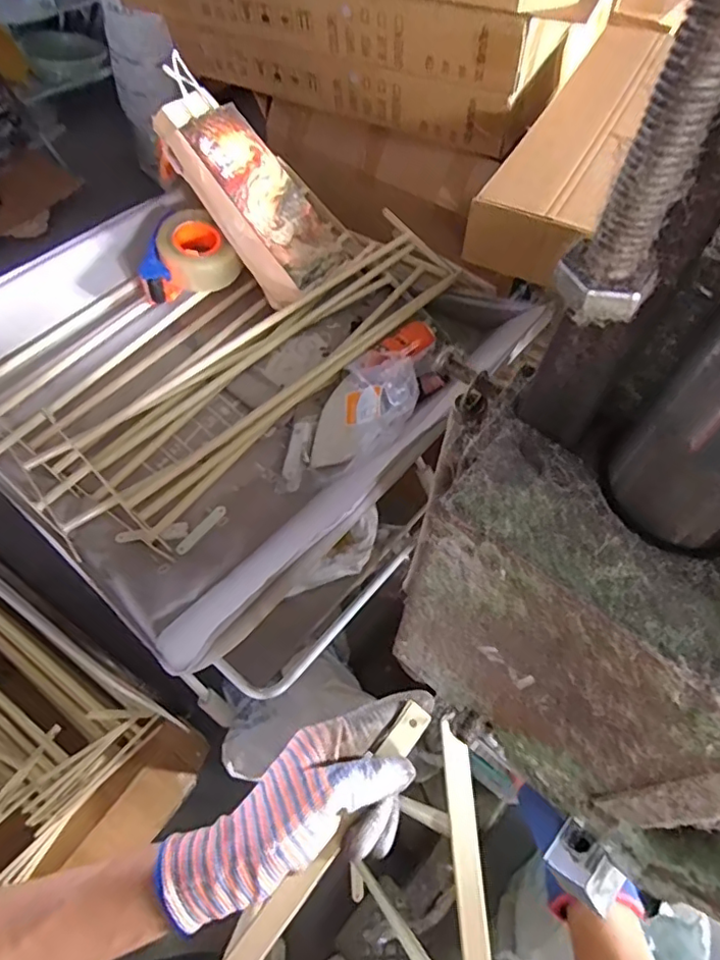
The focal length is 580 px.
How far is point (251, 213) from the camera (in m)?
0.877
